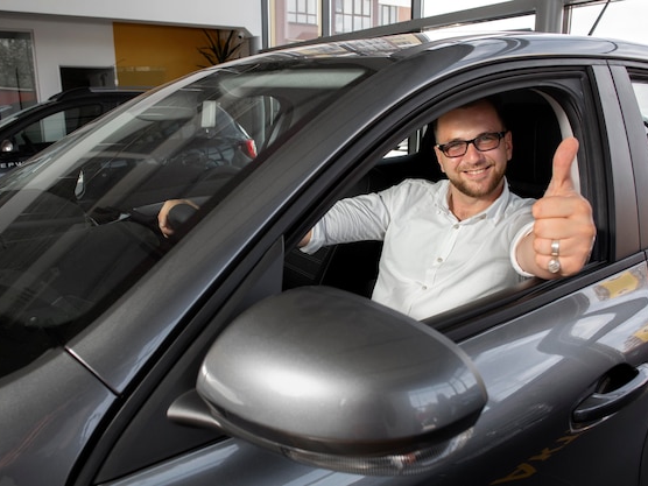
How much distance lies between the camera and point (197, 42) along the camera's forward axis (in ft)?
37.1

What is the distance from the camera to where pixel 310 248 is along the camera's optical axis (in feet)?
5.20

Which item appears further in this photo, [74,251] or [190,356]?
[74,251]

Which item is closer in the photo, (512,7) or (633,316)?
(633,316)

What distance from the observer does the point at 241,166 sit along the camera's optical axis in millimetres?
943

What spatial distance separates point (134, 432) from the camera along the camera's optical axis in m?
0.70

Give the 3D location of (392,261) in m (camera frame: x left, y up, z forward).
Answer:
(-0.19, -0.05, 1.57)

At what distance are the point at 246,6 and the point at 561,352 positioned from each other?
415 inches

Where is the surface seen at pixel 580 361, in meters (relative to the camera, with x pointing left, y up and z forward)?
(-0.46, -0.21, 1.04)

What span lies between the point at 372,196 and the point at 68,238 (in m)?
0.96

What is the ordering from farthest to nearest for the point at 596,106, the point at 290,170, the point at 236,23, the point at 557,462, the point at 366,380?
the point at 236,23 → the point at 596,106 → the point at 557,462 → the point at 290,170 → the point at 366,380

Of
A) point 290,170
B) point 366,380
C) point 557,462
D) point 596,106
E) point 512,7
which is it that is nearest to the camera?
point 366,380

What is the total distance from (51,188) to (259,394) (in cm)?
83

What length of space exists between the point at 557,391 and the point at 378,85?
603 millimetres

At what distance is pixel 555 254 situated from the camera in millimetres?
1103

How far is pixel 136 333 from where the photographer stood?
73 cm

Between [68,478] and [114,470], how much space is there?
0.05 meters

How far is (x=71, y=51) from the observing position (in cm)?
1004

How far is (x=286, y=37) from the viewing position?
430 inches

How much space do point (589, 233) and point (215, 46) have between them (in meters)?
11.2

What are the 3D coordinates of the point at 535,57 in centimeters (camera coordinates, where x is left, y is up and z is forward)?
(-41, 36, 111)

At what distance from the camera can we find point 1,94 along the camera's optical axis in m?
9.56

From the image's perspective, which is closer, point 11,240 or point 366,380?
point 366,380
